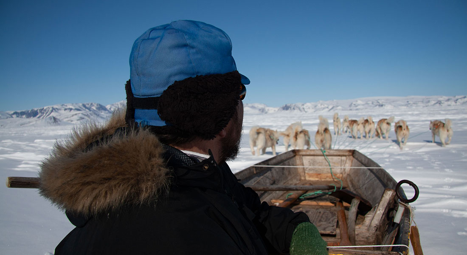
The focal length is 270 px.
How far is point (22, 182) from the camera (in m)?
1.63
